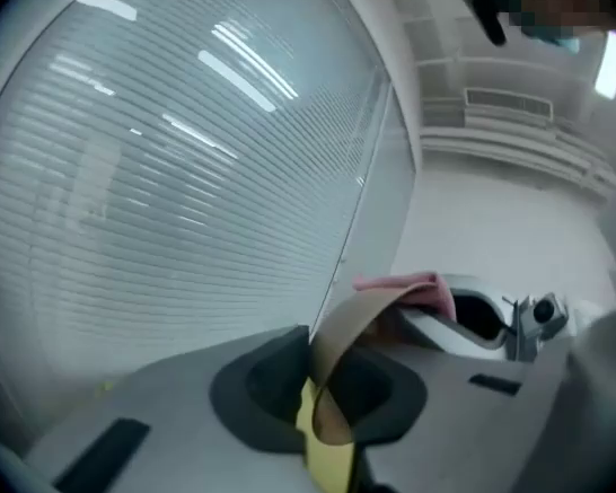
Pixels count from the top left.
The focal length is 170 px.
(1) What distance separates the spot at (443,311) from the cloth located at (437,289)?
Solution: 0.019 meters
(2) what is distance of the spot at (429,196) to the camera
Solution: 1.444 meters
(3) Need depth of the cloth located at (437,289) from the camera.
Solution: 0.085 meters
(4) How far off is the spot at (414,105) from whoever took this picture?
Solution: 1.092 meters
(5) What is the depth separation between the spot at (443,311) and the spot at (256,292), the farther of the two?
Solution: 0.386 meters
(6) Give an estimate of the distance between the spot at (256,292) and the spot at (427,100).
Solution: 2.371 meters
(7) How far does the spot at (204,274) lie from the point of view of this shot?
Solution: 0.350 meters
